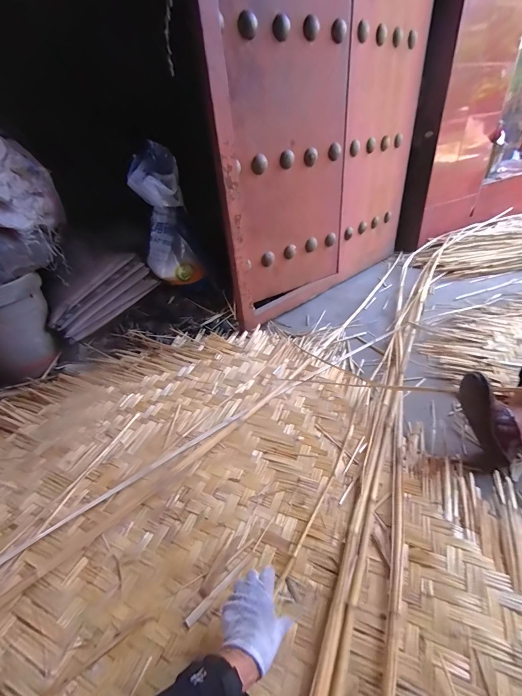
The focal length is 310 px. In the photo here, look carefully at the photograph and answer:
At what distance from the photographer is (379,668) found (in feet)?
1.526

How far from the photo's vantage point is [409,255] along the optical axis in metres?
1.767

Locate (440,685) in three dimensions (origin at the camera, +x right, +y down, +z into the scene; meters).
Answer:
(0.259, 0.487, 0.445)

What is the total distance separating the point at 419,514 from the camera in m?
0.634

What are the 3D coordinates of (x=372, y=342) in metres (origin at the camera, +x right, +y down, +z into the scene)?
(0.404, -0.018, 1.121)

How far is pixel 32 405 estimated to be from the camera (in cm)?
101.1

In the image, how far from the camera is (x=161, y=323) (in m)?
1.301

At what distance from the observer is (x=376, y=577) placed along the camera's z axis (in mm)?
563

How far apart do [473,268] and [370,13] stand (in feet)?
3.801

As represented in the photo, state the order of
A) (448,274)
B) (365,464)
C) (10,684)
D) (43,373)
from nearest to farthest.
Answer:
1. (10,684)
2. (365,464)
3. (43,373)
4. (448,274)

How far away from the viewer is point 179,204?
116.6 centimetres

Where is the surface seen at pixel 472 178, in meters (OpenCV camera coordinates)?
(1.239, -0.991, 1.804)

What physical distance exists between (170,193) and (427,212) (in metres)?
1.440

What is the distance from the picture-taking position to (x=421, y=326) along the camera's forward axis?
1.203 m

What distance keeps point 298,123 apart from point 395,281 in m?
0.857

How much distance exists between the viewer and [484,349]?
3.538 feet

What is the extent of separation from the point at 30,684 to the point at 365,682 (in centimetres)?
51.8

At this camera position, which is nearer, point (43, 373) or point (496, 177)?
point (43, 373)

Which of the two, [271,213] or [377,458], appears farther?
[271,213]

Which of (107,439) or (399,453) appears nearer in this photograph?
(399,453)

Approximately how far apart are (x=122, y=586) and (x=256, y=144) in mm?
1261

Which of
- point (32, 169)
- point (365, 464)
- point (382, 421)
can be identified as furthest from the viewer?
point (32, 169)

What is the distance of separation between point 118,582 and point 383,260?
183.1 centimetres
